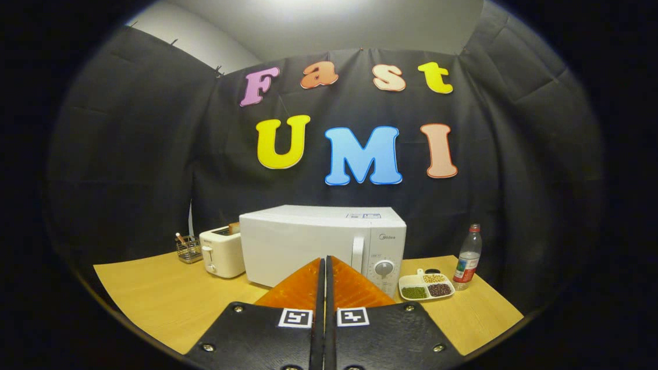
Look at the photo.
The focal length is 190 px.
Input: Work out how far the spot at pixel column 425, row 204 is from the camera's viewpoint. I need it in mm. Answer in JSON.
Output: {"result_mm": 733}
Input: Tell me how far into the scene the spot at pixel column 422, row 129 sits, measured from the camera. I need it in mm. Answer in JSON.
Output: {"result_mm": 781}
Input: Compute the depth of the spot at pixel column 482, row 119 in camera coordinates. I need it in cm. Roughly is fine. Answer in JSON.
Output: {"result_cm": 69}
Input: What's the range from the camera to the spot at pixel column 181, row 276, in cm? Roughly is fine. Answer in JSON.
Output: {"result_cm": 41}
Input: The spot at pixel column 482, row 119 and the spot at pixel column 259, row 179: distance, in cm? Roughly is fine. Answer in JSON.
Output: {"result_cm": 122}
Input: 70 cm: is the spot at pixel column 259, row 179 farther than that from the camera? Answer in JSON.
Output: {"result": true}
